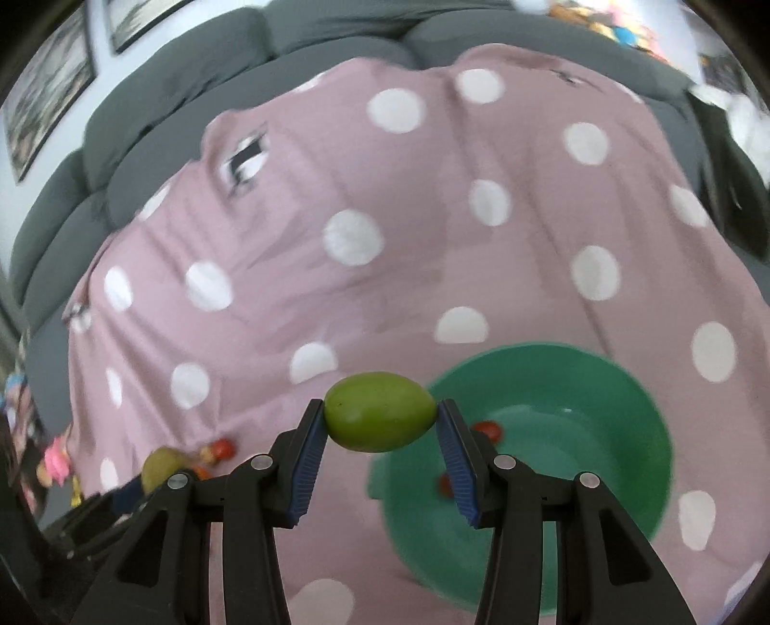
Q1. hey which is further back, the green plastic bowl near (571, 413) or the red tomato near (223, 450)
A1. Seen from the camera, of the green plastic bowl near (571, 413) and the red tomato near (223, 450) the further one is the red tomato.

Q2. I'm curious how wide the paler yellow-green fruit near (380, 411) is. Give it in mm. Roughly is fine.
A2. The paler yellow-green fruit near (380, 411) measures 42 millimeters across.

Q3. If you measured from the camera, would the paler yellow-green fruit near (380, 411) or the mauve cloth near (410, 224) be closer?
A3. Between the paler yellow-green fruit near (380, 411) and the mauve cloth near (410, 224), the lens is nearest to the paler yellow-green fruit.

